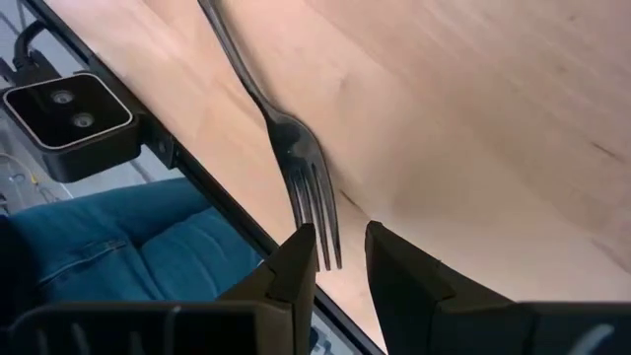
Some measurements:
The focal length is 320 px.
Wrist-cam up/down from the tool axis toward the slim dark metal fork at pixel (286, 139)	up
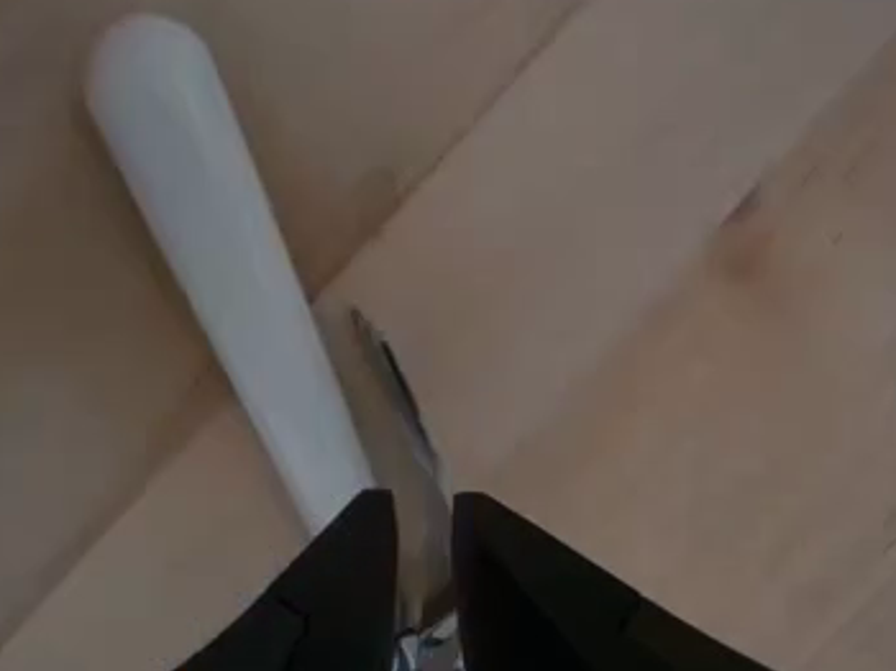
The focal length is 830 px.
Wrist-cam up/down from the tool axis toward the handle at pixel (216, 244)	up
